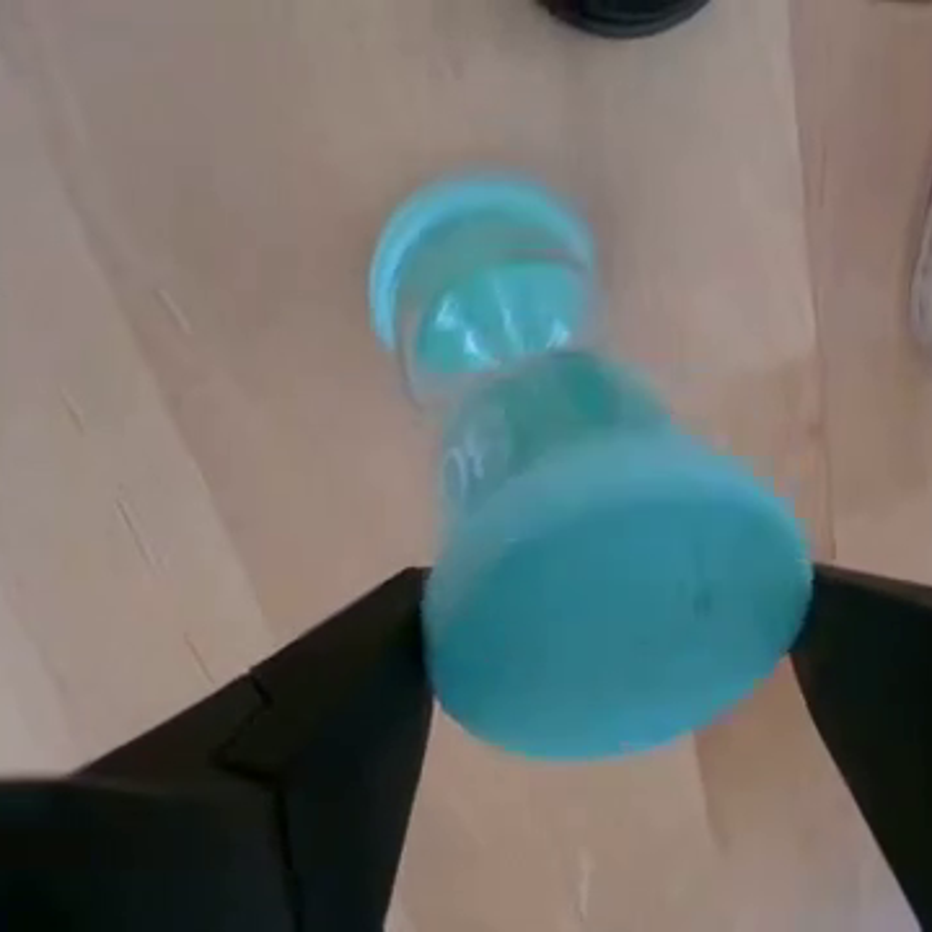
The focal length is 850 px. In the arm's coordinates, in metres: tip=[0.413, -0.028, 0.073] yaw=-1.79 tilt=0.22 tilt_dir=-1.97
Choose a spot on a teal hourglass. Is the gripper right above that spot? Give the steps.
Teal hourglass: at (560, 506)
Going straight down, the gripper lands at: (626, 610)
Error right in the picture: about -0.012 m
Error up in the picture: about 0.023 m
Picture right, in the arm's axes = (cos(yaw), sin(yaw)) = (cos(-1.79), sin(-1.79)) = (-0.217, -0.976)
Picture up, in the arm's axes = (-sin(yaw), cos(yaw)) = (0.976, -0.217)
Move = error right * picture right + error up * picture up = -0.012 * (-0.217, -0.976) + 0.023 * (0.976, -0.217) = (0.025, 0.007) m
Goal = tip + move = (0.413, -0.028) + (0.025, 0.007) = (0.438, -0.021) m
Length of the move = sqrt(0.025^2 + 0.007^2) = 0.026 m
Lined up (within 0.02 m)? 0.026 >= 0.02, so no
